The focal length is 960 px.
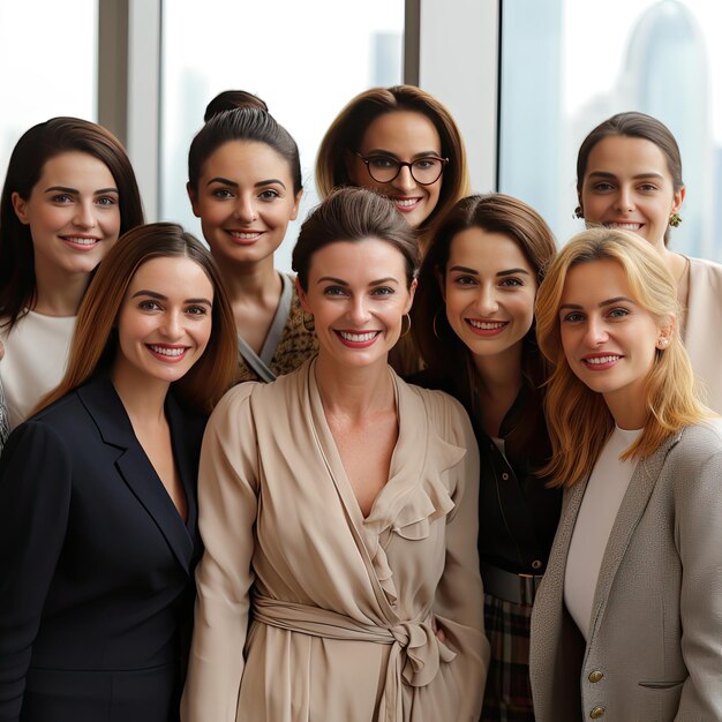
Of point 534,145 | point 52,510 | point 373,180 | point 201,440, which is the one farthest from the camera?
point 534,145

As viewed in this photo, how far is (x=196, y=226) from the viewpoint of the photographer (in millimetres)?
4227

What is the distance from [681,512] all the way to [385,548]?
0.62m

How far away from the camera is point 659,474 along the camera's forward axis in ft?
6.45

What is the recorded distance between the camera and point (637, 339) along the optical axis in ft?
6.64

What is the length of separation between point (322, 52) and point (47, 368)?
185cm

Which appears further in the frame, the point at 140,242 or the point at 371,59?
the point at 371,59

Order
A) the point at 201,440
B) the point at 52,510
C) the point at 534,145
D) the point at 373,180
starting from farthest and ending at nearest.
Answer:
the point at 534,145, the point at 373,180, the point at 201,440, the point at 52,510

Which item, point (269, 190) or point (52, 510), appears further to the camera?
point (269, 190)

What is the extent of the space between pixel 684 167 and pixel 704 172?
0.22 feet

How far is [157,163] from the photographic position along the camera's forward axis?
404 centimetres

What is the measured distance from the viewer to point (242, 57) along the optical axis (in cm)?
391

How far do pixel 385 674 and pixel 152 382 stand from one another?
83 cm

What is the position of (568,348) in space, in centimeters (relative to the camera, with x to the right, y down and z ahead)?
(46, -3, 211)

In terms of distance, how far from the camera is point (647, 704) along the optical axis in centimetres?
197

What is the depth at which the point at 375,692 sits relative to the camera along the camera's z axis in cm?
206

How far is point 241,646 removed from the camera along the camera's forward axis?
2096 millimetres

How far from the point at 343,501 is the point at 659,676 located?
0.74 metres

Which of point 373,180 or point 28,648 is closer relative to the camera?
point 28,648

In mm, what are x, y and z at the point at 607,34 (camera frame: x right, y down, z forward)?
(824, -1095, 3215)

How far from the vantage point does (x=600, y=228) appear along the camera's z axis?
2.16 metres

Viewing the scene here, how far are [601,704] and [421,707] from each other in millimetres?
385

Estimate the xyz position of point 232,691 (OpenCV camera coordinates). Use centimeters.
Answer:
(-28, 71, 206)
